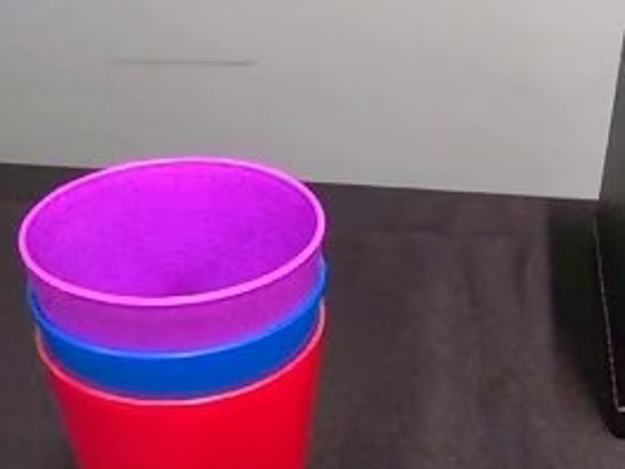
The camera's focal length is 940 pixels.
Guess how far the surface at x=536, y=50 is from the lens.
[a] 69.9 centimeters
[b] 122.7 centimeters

[a]

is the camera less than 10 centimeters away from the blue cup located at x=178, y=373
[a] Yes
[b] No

[b]

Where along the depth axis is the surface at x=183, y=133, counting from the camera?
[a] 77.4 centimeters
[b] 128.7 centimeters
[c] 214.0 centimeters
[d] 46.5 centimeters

[a]

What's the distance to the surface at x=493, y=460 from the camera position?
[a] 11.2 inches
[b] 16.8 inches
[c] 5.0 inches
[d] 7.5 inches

[a]

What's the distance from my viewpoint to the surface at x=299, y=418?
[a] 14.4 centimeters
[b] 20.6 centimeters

[b]

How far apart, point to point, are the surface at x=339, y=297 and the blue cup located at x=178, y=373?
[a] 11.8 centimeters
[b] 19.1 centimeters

[b]

